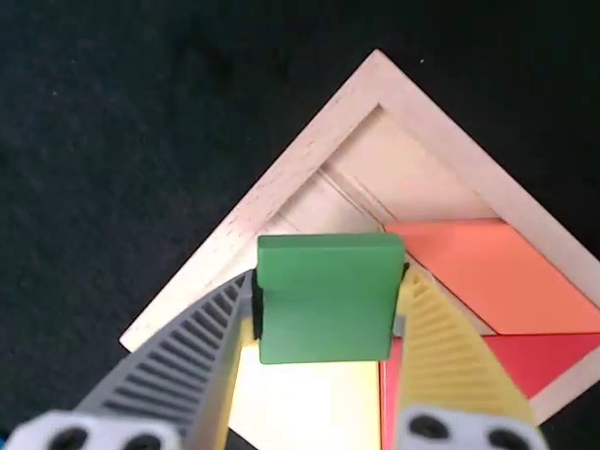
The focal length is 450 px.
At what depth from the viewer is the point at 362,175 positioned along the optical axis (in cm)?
12.6

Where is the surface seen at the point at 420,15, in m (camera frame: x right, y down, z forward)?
(0.031, -0.054, 0.115)

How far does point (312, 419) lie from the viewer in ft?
0.49

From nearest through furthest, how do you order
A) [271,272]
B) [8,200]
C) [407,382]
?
[407,382]
[271,272]
[8,200]

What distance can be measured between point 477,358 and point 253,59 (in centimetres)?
9.1

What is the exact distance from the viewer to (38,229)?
13.9 centimetres

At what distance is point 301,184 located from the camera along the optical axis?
124 mm

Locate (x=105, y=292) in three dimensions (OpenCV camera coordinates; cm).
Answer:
(-6.3, 2.2, 14.4)

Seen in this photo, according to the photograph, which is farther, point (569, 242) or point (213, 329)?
point (569, 242)

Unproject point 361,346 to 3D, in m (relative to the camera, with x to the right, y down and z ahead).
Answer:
(0.017, 0.033, 0.124)

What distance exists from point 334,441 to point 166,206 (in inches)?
3.74

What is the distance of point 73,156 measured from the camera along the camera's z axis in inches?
5.19

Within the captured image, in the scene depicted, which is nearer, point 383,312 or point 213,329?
point 213,329

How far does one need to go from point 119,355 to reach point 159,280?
0.03 m

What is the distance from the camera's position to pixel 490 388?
84 millimetres

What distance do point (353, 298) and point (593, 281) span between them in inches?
2.65

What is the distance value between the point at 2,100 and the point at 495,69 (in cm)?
13.8

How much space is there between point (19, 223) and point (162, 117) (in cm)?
5.9

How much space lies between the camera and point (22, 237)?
14.1 cm

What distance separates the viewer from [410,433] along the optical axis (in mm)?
72

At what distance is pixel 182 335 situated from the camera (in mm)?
97

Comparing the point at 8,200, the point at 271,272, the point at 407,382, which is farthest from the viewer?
the point at 8,200

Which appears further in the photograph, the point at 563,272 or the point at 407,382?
the point at 563,272
